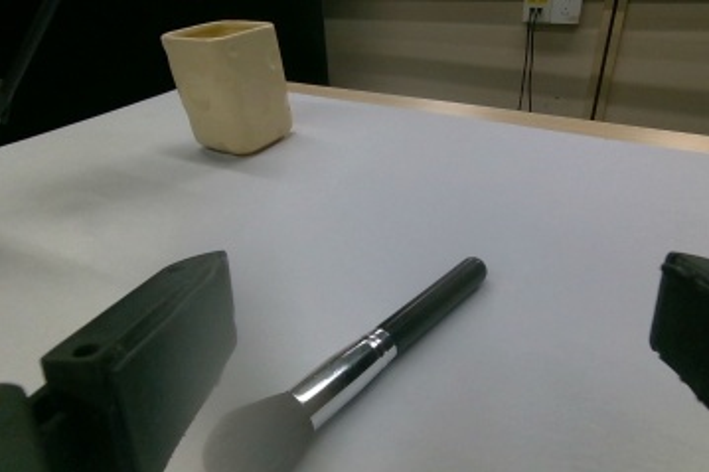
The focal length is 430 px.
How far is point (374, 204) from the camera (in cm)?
33.1
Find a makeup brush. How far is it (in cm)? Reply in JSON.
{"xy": [261, 437], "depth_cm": 16.8}
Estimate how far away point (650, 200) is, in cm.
31.1
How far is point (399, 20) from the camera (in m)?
1.523
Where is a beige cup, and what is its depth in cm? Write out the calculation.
Position in the image: (224, 54)
Edge pixels: (183, 97), (284, 77)
Apparent span = √((284 - 183)² + (97 - 77)²) = 103 px
Actual span ≈ 9.4 cm
Depth = focal length · actual span / apparent span = 430 · 9.4 / 103 = 39.2 cm
